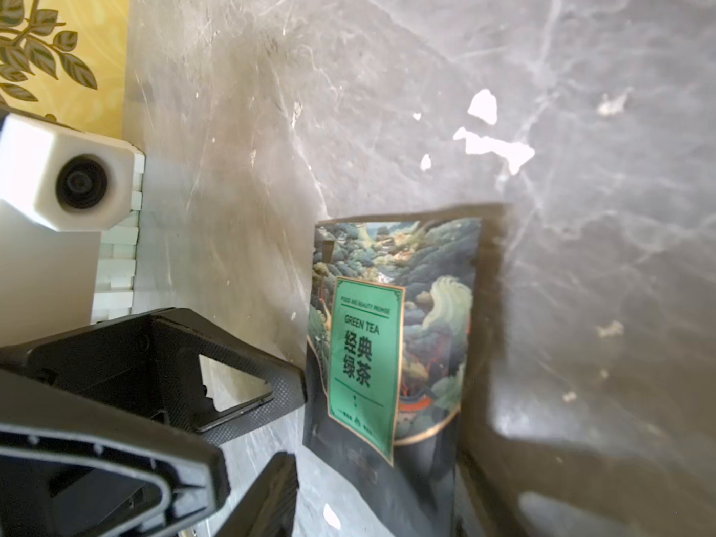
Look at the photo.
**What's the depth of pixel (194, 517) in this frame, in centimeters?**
Approx. 9.8 centimeters.

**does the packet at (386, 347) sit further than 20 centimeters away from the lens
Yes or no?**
No.

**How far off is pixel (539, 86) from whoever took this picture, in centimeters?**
Approx. 8.6 centimeters.

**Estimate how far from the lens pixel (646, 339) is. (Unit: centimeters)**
Approx. 7.0 centimeters.

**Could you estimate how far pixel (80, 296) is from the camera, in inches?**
Approx. 5.9 inches.

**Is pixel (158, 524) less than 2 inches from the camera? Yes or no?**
No.

